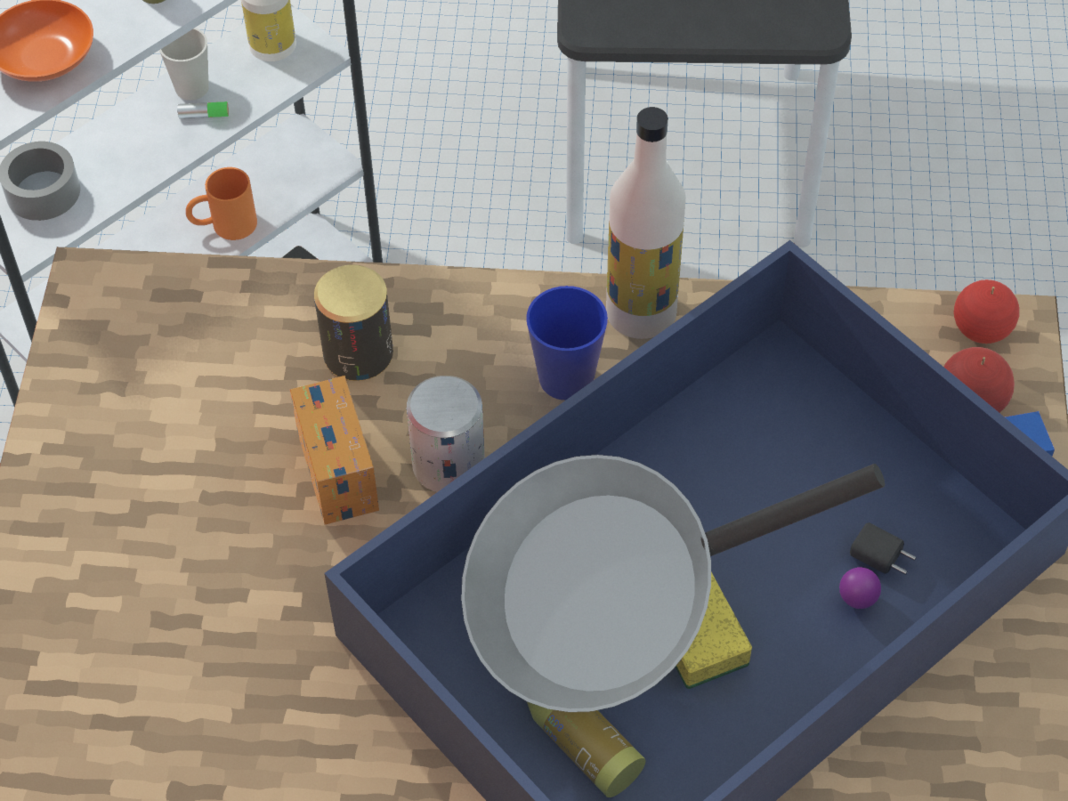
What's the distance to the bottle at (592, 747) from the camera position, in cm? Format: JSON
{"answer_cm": 185}
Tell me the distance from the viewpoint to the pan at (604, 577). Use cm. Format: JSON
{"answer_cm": 190}
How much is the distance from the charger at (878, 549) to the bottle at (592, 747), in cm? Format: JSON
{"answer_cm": 36}
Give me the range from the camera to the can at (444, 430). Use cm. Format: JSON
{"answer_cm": 198}
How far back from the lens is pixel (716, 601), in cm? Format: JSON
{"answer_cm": 195}
